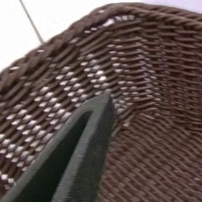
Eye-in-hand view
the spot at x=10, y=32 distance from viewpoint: 56.6 cm
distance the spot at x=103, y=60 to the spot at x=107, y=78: 1.6 cm
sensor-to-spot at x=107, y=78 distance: 35.4 cm
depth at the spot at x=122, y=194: 30.9 cm
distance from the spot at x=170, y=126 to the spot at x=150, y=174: 5.3 cm
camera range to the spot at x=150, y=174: 31.3 cm
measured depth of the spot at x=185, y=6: 30.2 cm
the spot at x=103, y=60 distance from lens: 34.9 cm
